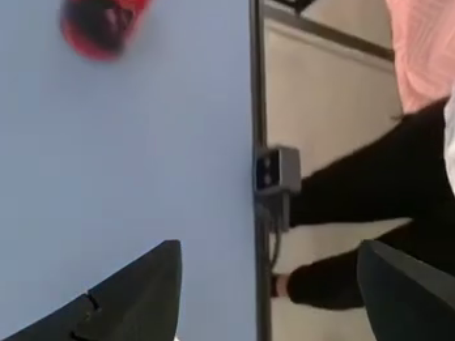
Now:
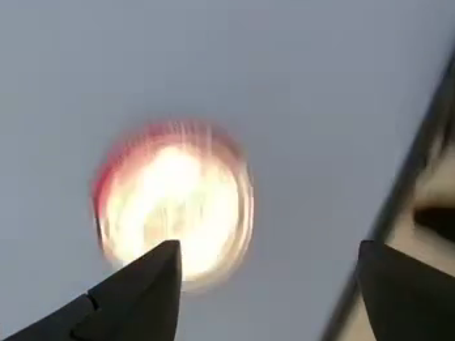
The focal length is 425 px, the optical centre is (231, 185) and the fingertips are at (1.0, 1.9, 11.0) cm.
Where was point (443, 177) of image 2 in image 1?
[284, 257]
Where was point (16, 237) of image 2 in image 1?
out of view
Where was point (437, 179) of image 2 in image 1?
[281, 261]
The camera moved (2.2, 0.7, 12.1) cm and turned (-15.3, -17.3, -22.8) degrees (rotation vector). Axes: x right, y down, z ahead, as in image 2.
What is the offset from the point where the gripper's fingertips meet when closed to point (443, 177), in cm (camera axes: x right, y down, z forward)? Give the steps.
Same point in image 1: (284, 257)
Lens distortion: small, but the point shifts too little to triangulate reliably
Depth ≈ 30.6 cm
Right of the camera = (x − centre x) × depth ÷ focal length = (443 − 231) × 30.6 ÷ 425 = 15.3 cm
Down from the camera = (y − centre y) × depth ÷ focal length = (177 − 185) × 30.6 ÷ 425 = -0.6 cm
Offset = (right, down, depth) − fingertips = (15.3, -0.6, 30.6) − (1.0, 1.9, 11.0) = (14.3, -2.5, 19.6) cm
Would the fingertips close on that exact spot? no
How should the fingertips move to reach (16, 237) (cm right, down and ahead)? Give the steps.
Same point in image 1: out of view, so can't triangulate
Depth ≈ 25.2 cm
Right of the camera ≈ -12.9 cm
Down from the camera ≈ 3.1 cm
Offset = (right, down, depth) − fingertips = (-12.9, 3.1, 25.2) − (1.0, 1.9, 11.0) = (-13.9, 1.2, 14.2) cm
Would the fingertips close on that exact spot? no
